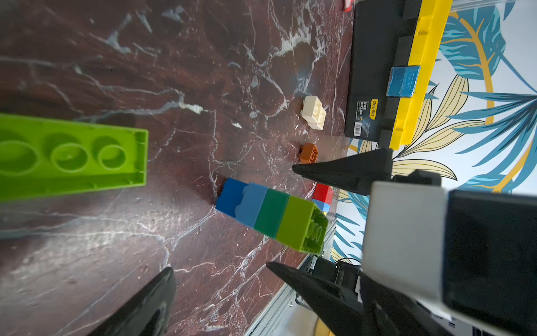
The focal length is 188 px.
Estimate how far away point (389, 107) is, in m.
0.50
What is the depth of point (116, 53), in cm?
10.4
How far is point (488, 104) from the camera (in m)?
0.56
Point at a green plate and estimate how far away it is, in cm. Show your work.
Position in the image: (72, 157)
Edge pixels: (74, 122), (74, 193)
Size in the image = 193 - 122 = 71 px
True size ≈ 3.1 cm
Depth = focal length · true size / size in the image = 188 · 3.1 / 71 = 8.2 cm
